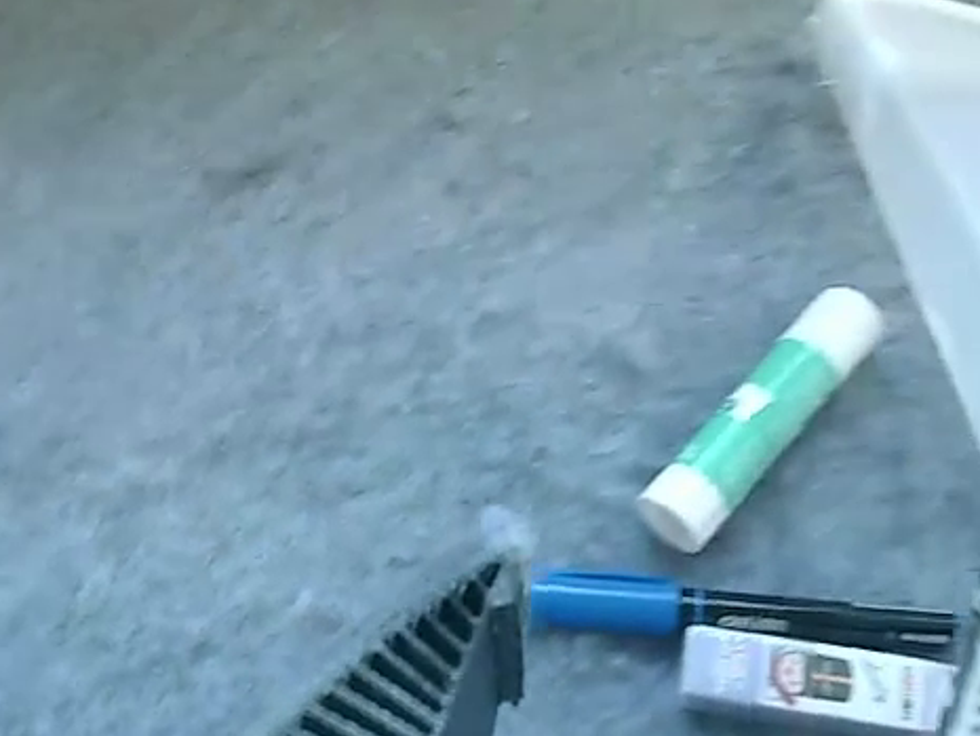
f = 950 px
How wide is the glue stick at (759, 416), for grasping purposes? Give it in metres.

My estimate is 0.019 m.

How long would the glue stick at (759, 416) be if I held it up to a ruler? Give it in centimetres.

Probably 8.6 cm.

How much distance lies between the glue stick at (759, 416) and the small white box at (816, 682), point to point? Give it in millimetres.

Around 66 mm, point to point.

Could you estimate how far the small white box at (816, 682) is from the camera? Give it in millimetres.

Estimated at 208 mm.

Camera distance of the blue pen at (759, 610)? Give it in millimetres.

The blue pen at (759, 610) sits about 224 mm away.

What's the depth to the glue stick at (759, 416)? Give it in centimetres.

Roughly 23.8 cm.

